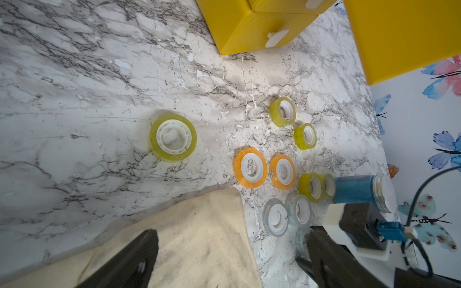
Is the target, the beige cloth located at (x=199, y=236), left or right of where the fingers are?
left
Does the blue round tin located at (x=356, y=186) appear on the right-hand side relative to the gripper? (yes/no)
yes
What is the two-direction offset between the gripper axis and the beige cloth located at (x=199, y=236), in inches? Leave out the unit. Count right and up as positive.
(-1.4, -2.9)
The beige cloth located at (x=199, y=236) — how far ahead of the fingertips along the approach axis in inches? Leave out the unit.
2.1
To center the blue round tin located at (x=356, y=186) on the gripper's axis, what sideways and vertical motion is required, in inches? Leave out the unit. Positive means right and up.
(9.1, -4.3)
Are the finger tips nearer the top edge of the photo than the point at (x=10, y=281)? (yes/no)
yes
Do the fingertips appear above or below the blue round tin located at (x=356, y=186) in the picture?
below
